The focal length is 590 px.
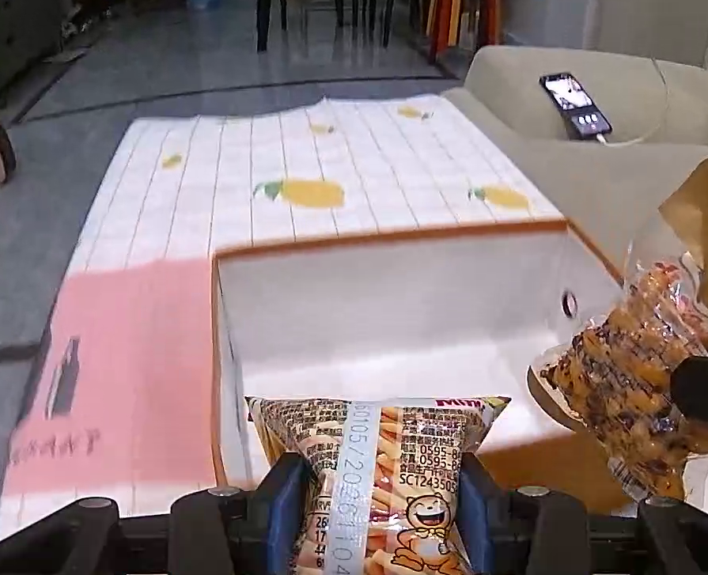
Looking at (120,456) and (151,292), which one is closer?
(120,456)

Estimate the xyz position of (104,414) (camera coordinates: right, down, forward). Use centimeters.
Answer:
(-20.2, 9.9, 43.8)

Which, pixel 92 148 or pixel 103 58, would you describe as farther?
pixel 103 58

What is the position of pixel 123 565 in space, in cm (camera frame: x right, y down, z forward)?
(-4.0, 4.6, 8.6)

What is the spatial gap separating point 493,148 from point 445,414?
0.80 meters

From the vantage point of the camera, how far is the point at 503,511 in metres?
0.10

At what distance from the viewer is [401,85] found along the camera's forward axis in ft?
8.54

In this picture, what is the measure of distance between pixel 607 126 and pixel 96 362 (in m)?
0.89

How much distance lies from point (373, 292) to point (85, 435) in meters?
0.26

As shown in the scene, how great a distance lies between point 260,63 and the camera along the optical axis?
2.92 metres

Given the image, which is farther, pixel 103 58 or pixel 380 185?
pixel 103 58

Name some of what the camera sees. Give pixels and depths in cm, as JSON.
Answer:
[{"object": "beige sofa", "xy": [659, 172], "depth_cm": 83.7}, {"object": "phone", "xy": [576, 106], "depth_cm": 96.5}, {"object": "cartoon tiger", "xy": [428, 539], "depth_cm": 11.8}]

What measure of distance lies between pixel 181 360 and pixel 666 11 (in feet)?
9.39

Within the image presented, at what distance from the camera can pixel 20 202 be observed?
1648 mm

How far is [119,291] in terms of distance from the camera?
572 mm

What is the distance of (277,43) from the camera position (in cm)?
330.5

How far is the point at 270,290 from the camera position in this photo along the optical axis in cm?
45.5

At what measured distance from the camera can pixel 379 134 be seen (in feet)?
2.99
